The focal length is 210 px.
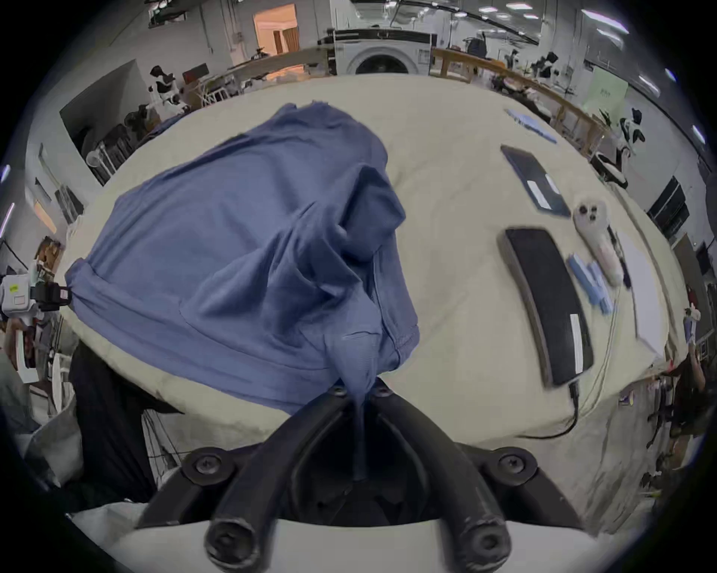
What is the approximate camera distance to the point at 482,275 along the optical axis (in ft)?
0.558

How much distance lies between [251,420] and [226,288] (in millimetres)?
111

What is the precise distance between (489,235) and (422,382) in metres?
0.158

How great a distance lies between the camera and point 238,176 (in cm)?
30.7

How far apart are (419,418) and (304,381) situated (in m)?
0.105

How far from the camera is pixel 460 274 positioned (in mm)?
172

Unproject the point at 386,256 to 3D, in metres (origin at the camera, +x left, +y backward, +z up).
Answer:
(-0.022, -0.163, 0.023)

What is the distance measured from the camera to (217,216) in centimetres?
26.3

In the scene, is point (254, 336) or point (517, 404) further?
point (254, 336)

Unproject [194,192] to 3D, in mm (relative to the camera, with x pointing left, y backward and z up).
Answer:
(311, -298, 179)

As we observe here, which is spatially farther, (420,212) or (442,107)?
(442,107)

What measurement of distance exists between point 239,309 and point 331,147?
30.9cm

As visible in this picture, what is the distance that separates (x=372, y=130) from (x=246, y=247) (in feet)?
0.904

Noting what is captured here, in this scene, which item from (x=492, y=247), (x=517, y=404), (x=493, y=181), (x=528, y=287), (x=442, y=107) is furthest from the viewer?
(x=442, y=107)

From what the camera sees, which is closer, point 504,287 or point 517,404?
point 517,404

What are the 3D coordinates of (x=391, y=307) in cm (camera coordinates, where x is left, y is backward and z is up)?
(-2.6, -16.3, -1.6)

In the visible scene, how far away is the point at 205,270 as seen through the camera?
222 millimetres

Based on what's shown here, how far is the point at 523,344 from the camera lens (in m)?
0.140

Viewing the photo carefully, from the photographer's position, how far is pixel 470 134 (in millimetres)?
292

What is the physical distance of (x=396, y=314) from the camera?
16.1 cm

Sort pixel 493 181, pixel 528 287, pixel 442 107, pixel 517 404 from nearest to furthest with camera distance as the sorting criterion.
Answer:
pixel 517 404 → pixel 528 287 → pixel 493 181 → pixel 442 107

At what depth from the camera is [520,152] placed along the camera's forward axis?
27.3cm

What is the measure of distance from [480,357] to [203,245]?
344 mm
